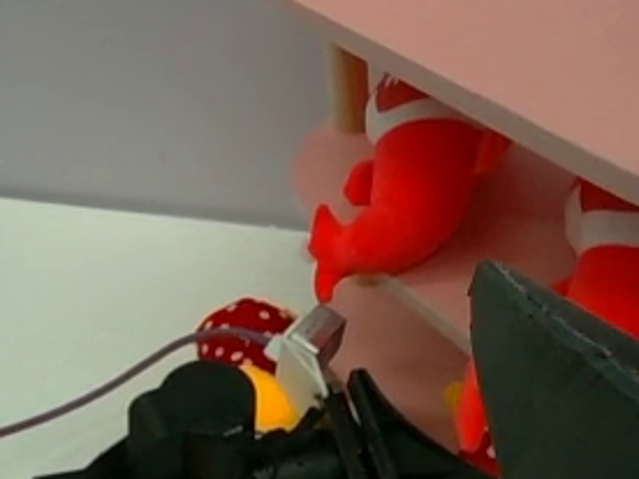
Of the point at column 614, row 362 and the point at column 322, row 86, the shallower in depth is the point at column 614, row 362.
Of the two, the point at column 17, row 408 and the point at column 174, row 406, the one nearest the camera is the point at column 174, row 406.
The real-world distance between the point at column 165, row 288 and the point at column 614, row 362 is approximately 781 mm.
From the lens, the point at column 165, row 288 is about 863 mm away.
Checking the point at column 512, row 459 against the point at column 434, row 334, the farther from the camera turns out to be the point at column 434, row 334.
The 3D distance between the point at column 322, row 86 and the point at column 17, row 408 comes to 381 mm.
